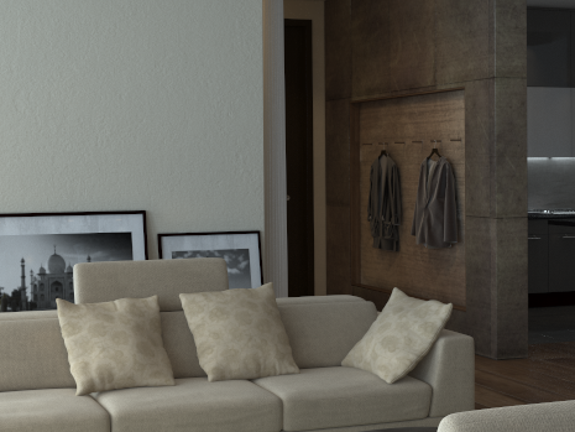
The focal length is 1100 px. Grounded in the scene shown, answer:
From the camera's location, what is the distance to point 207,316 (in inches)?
211

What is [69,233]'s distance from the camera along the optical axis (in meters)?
6.75

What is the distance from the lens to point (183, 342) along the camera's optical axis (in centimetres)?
539

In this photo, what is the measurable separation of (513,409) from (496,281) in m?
5.91

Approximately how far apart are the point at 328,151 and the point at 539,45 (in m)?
2.53

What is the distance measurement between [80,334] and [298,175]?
18.8ft

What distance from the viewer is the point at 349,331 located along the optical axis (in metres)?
5.73

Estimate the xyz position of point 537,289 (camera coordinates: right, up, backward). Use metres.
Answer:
(2.42, -0.71, -10.84)

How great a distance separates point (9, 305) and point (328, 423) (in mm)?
2418

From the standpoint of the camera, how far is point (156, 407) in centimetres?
478

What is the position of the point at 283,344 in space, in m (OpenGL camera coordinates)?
(-0.02, -0.63, -5.44)

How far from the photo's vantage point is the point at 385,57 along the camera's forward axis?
31.0 feet

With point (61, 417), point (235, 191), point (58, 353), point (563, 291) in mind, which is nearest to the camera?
point (61, 417)

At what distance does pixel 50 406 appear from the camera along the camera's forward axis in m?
4.71

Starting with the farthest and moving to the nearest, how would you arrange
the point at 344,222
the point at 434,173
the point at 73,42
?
the point at 344,222
the point at 434,173
the point at 73,42

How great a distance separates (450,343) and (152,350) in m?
1.42

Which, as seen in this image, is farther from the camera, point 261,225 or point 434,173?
point 434,173

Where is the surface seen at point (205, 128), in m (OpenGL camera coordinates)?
(-0.53, 0.57, -7.10)

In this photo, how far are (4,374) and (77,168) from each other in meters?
2.05

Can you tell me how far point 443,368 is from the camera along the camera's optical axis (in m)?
5.30

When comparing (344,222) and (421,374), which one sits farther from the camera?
(344,222)

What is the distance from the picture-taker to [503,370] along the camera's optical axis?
7624mm

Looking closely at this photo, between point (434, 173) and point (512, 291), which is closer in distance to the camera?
point (512, 291)
